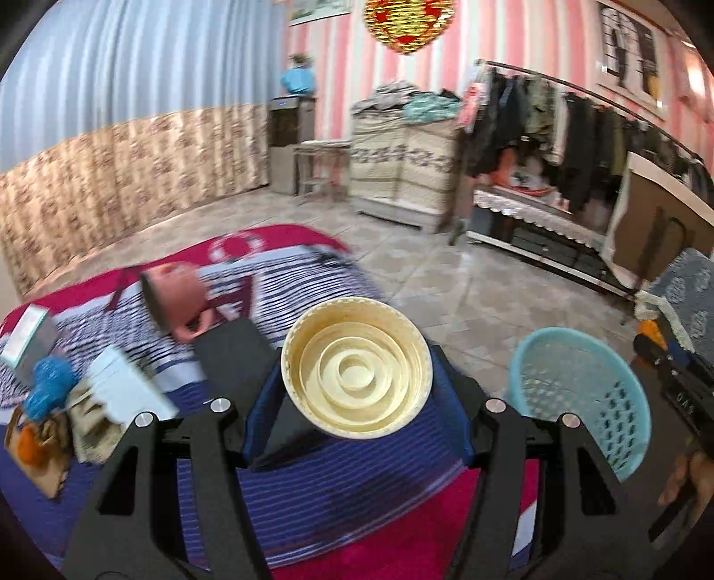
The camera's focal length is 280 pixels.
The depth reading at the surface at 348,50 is 1.91 m.
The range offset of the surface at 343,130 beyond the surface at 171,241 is 0.72 m.
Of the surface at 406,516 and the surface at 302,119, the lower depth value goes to the surface at 406,516.
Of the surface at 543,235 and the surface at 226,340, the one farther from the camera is the surface at 543,235.
